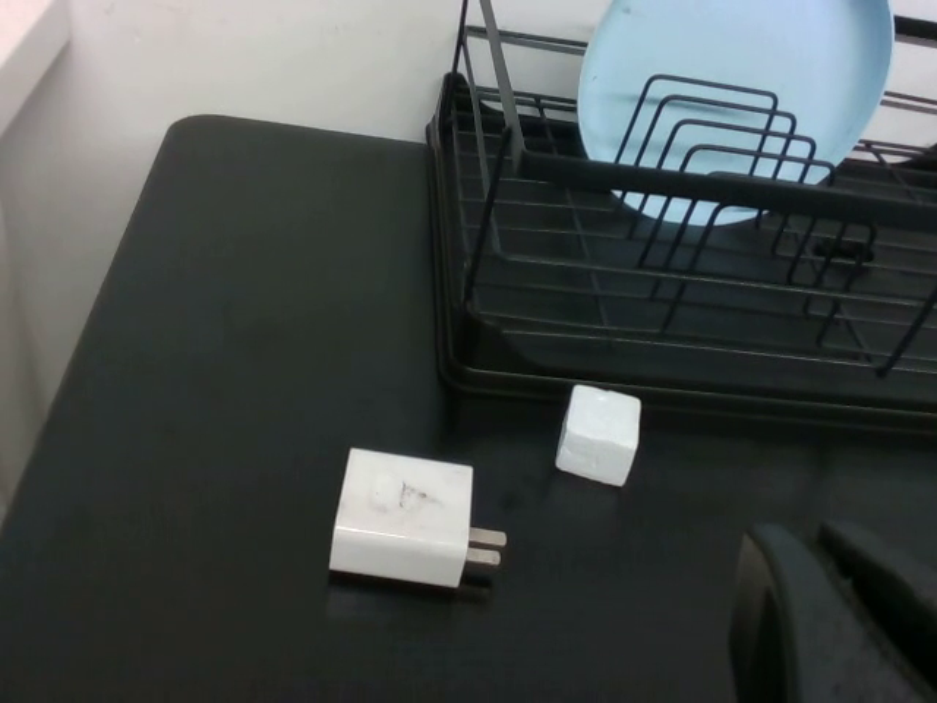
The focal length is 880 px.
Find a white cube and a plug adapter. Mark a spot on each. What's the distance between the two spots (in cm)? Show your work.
White cube: pixel (598, 432), depth ~ 44.3 cm
Plug adapter: pixel (404, 517), depth ~ 37.3 cm
Gap across the image ~ 9.7 cm
Depth gap = 44.3 - 37.3 = 7.0 cm
Total distance = sqrt(gap across the image**2 + depth gap**2) = sqrt(9.7**2 + 7.0**2) = 12.0 cm
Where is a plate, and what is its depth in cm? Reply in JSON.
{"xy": [738, 98], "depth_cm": 63.8}
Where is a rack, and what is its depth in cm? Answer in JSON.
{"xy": [586, 292], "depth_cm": 54.0}
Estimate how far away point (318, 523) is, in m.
0.40
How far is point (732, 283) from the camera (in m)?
0.54
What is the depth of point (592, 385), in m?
0.49
